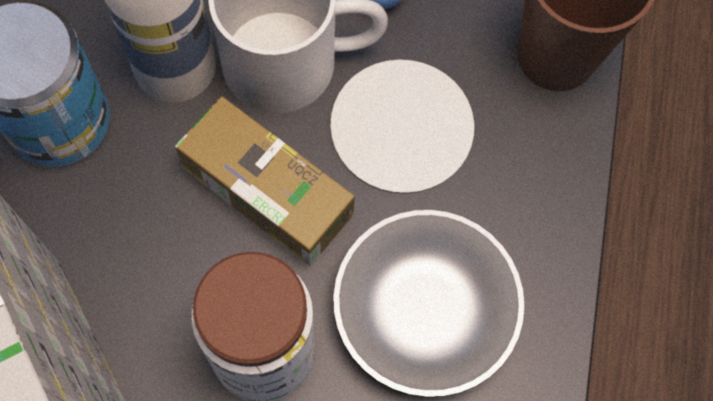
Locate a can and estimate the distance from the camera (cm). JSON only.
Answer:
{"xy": [43, 85], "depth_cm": 64.4}

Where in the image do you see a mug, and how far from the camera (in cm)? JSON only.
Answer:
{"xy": [281, 29], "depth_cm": 78.0}

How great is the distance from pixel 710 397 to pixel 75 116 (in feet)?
3.45

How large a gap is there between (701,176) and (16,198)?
1.09 meters

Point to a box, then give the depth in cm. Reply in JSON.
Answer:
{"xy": [266, 180], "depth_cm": 70.0}

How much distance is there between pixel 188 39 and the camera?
0.69 metres

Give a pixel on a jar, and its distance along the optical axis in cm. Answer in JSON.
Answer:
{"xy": [254, 326], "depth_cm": 57.3}

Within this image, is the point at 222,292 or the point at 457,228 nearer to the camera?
the point at 222,292

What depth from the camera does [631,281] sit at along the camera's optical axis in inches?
58.55

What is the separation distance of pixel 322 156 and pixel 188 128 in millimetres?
99

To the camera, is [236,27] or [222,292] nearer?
[222,292]

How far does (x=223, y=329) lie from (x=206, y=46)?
236 mm

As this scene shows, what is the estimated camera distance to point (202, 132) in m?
0.71

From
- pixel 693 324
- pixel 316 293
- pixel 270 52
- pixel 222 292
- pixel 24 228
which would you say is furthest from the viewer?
pixel 693 324

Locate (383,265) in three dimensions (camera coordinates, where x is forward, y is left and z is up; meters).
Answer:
(0.719, -0.019, -0.044)

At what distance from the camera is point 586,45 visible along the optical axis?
0.68 meters

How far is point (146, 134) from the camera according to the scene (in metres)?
0.75

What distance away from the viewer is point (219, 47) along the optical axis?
718 mm

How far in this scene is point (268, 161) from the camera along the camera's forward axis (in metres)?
0.70

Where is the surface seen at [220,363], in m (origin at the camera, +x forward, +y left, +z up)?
(0.585, 0.075, -0.090)

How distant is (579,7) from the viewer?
76.7cm
